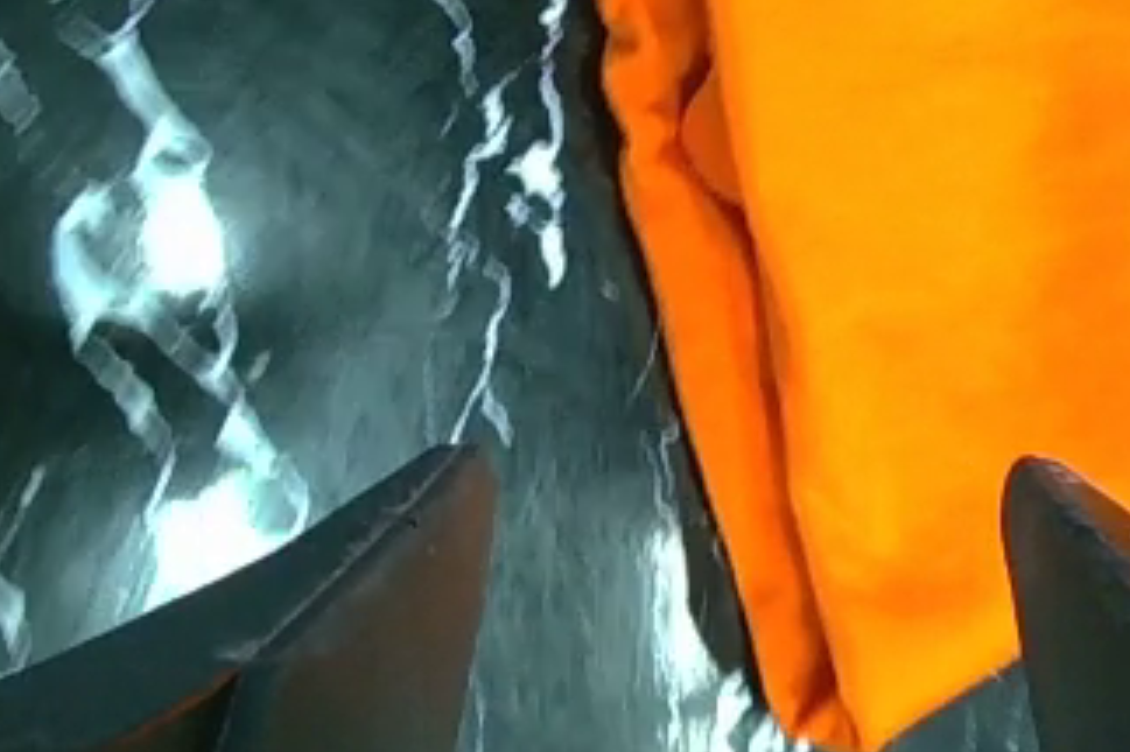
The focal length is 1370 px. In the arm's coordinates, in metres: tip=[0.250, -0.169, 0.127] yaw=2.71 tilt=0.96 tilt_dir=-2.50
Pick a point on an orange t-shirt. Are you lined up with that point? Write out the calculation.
Orange t-shirt: at (1040, 61)
Where the gripper would land, going straight down: (376, 385)
Error right in the image ≈ 0.135 m
Error up in the image ≈ 0.066 m
Image right, in the arm's axes = (cos(yaw), sin(yaw)) = (cos(2.71), sin(2.71)) = (-0.908, 0.418)
Image up, in the arm's axes = (-sin(yaw), cos(yaw)) = (-0.418, -0.908)
Move = error right * image right + error up * image up = 0.135 * (-0.908, 0.418) + 0.066 * (-0.418, -0.908) = (-0.150, -0.003) m
Target = tip + move = (0.250, -0.169) + (-0.150, -0.003) = (0.100, -0.172) m
Length of the move = sqrt((-0.150)^2 + (-0.003)^2) = 0.150 m
Lined up (within 0.02 m)? 0.150 >= 0.02, so no
